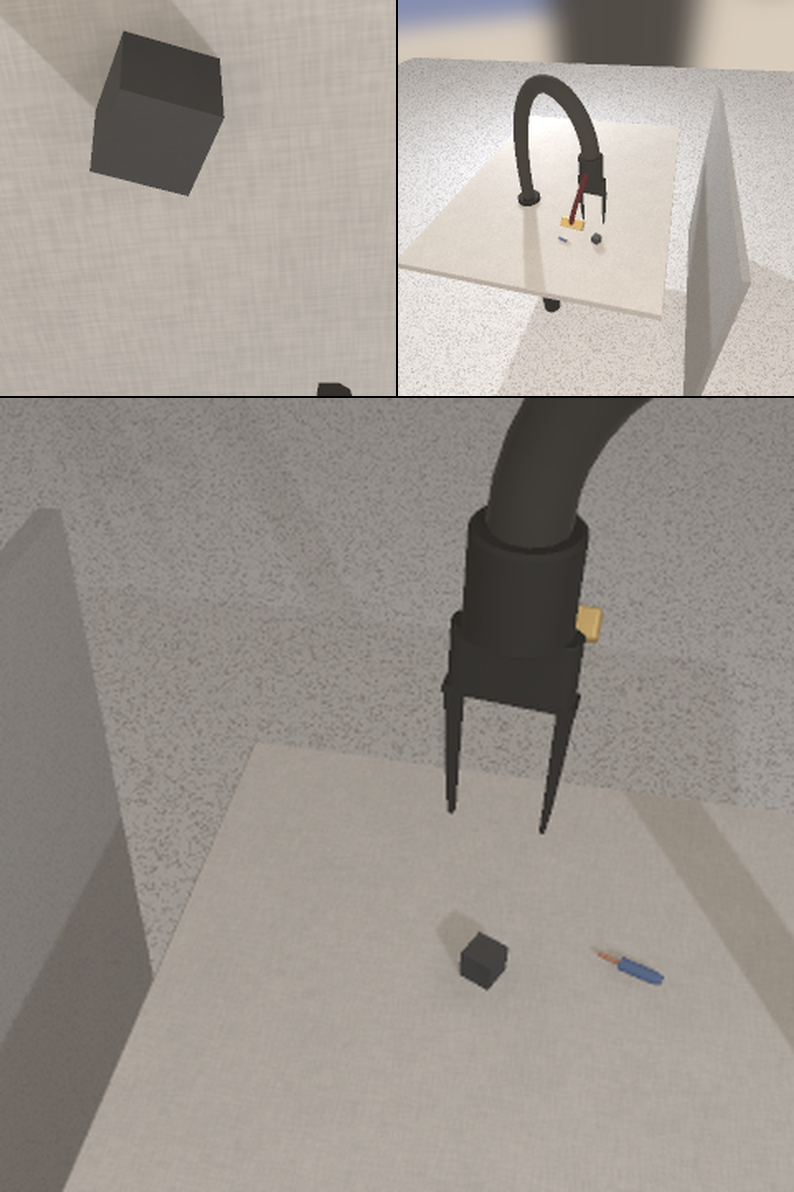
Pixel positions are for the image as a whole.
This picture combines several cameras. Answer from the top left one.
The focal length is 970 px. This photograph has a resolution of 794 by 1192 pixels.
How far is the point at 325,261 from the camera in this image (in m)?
0.299

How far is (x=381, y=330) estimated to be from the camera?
12.61 inches

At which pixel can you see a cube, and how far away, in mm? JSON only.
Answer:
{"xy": [158, 115], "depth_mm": 229}

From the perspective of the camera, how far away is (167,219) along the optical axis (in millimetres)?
286

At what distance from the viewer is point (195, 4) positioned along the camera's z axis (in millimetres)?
239
